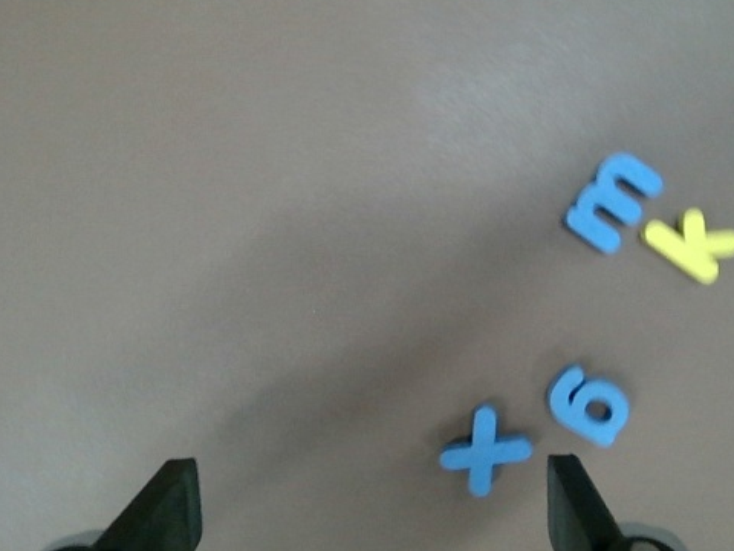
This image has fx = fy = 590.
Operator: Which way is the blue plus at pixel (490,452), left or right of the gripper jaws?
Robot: Right!
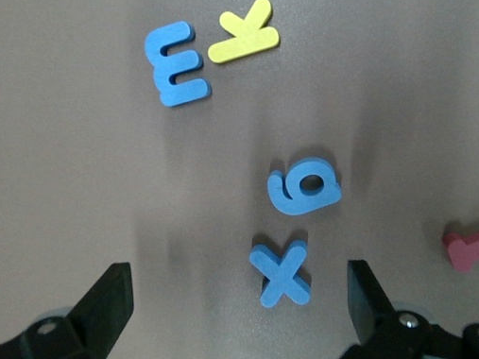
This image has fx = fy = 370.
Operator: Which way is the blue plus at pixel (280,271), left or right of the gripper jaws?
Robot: Right!
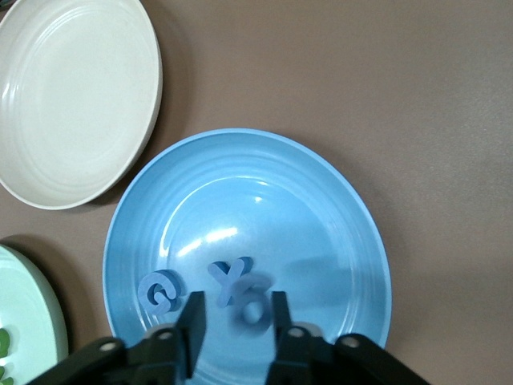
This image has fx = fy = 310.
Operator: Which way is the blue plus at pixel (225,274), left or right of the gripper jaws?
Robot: Left!
